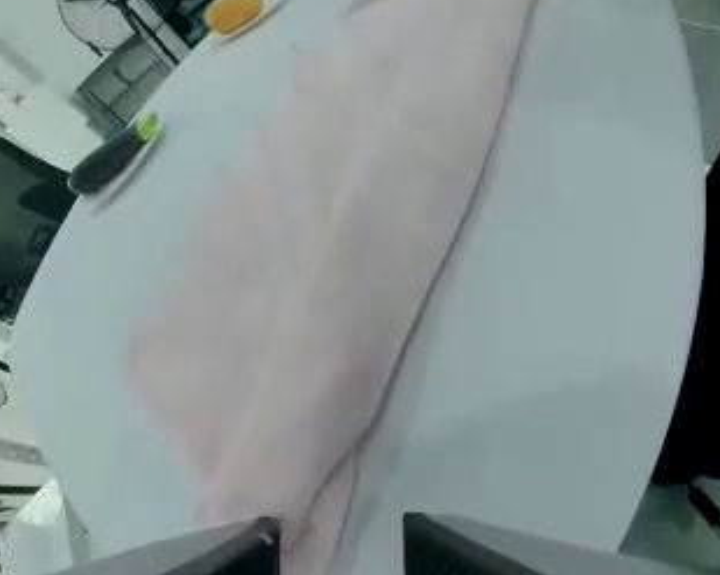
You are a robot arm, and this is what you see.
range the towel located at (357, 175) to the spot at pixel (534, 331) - 4.8 inches
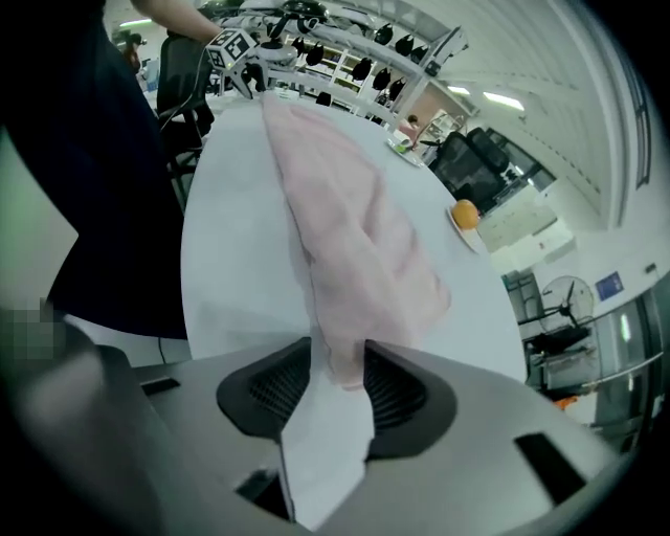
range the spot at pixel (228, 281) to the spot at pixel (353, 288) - 4.1 inches
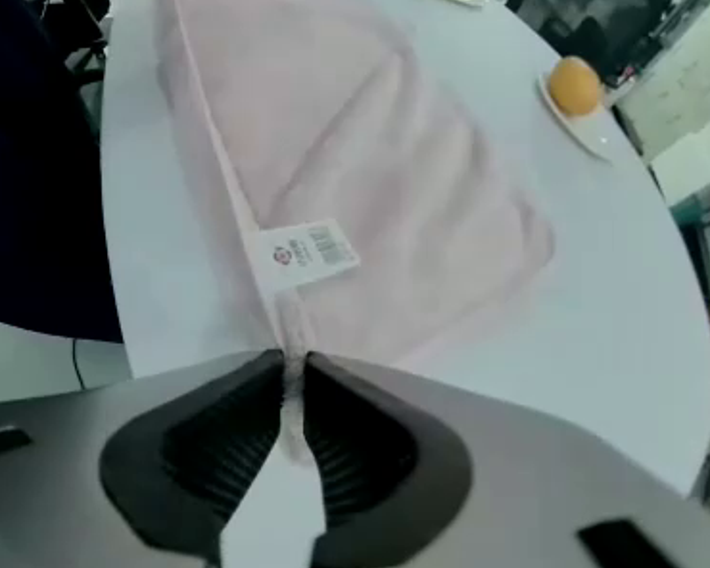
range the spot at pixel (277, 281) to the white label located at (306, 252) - 1.0 inches
